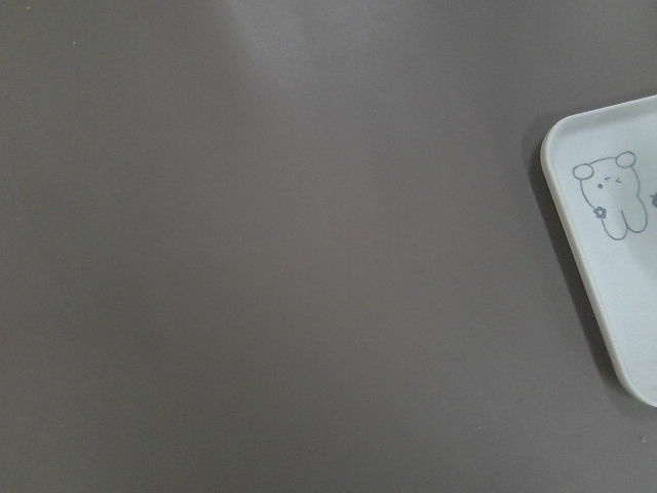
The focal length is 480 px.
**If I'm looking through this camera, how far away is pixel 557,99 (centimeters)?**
36.8 cm

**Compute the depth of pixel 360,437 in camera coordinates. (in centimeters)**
30.4 cm

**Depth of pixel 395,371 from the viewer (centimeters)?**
31.4 cm

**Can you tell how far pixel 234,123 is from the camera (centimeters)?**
31.6 cm

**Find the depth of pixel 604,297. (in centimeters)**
35.1 cm

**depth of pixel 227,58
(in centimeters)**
32.2 cm

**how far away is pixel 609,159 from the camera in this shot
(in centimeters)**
36.9 cm

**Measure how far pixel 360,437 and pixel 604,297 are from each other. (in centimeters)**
20.6 cm

